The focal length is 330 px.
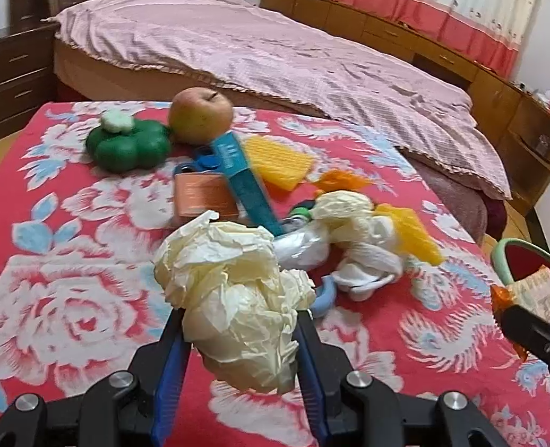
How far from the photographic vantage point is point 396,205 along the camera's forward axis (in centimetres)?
37.9

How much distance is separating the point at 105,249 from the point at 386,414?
0.226 meters

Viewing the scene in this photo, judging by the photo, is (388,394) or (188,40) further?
(188,40)

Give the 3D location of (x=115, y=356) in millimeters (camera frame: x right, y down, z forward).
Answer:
(-95, 81, 169)

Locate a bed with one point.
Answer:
(275,48)

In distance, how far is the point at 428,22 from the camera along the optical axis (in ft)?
8.168

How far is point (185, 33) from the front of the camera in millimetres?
1061

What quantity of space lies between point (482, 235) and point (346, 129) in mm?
558

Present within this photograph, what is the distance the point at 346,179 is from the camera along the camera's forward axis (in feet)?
0.905

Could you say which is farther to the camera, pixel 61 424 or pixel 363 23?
pixel 363 23

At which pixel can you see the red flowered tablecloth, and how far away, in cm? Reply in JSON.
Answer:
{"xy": [61, 308], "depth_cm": 17.8}

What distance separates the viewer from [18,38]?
0.938 metres

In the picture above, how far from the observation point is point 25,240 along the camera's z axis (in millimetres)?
206

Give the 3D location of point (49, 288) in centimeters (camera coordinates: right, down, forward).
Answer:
(-15.7, 4.5, 18.6)

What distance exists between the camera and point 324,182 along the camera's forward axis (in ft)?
0.933

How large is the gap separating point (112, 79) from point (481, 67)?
288.6cm

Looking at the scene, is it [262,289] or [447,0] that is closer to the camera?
[262,289]

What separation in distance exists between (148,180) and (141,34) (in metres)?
1.099

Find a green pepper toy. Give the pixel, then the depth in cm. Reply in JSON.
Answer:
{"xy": [128, 141], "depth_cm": 29.3}

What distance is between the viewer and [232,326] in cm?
9.5

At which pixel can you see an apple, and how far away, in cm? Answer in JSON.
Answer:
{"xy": [200, 114], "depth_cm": 32.4}

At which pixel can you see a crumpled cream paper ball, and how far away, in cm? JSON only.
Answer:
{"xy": [231, 292], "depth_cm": 10.0}

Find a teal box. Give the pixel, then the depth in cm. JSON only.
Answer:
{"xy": [245, 183], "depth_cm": 21.1}
